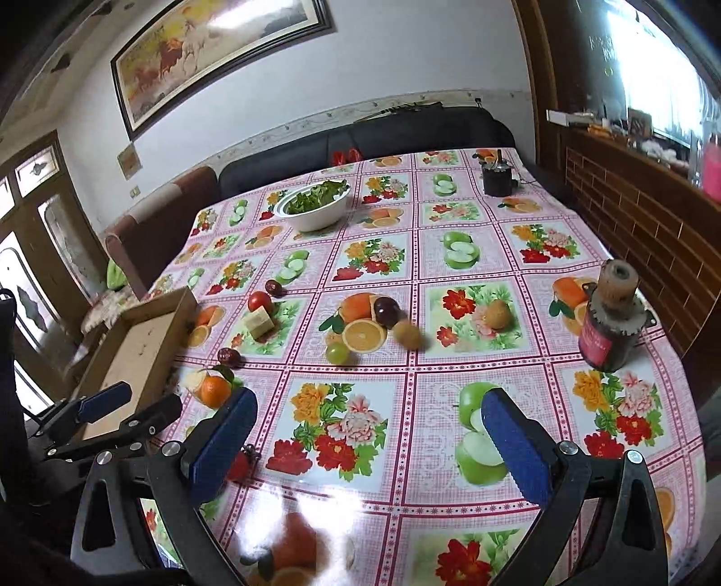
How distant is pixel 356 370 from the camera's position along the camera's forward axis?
250mm

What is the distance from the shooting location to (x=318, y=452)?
194 mm

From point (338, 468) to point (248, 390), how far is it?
0.116 m

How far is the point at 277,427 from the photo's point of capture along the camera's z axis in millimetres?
219

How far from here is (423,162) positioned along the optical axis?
56.1 centimetres

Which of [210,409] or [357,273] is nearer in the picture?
[210,409]

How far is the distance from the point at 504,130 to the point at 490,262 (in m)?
1.447

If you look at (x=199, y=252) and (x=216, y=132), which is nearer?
(x=199, y=252)

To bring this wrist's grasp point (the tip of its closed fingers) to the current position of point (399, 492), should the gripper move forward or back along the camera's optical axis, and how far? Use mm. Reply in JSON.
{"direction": "forward", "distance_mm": 27}

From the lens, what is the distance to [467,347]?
0.240 metres

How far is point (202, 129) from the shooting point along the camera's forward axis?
146.0 centimetres

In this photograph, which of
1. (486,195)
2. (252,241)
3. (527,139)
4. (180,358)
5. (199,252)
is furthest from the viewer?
(527,139)

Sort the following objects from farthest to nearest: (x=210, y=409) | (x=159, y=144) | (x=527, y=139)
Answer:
(x=159, y=144) > (x=527, y=139) > (x=210, y=409)

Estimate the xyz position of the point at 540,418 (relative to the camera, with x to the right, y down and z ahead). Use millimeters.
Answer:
(130, 81, 169)

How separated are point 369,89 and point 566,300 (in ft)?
5.681

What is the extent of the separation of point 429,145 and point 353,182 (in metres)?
1.026

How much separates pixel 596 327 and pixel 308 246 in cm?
41.3

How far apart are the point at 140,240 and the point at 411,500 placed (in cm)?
166.9

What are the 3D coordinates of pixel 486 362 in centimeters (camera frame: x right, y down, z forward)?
(10.2, 4.5, 22.2)

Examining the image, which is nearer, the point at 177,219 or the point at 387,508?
the point at 387,508

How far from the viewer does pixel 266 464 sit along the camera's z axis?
191 millimetres

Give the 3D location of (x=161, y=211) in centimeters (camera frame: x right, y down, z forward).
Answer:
(-122.3, -58.5, 122.8)

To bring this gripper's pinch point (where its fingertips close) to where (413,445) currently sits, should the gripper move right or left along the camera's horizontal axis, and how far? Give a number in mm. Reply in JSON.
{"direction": "right", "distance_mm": 32}

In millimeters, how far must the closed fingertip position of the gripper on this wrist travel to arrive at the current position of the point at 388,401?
98

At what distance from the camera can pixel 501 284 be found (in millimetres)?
284

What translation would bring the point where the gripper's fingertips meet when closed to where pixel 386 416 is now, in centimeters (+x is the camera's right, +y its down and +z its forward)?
(1.4, 4.7, 7.8)

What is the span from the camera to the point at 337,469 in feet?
0.589
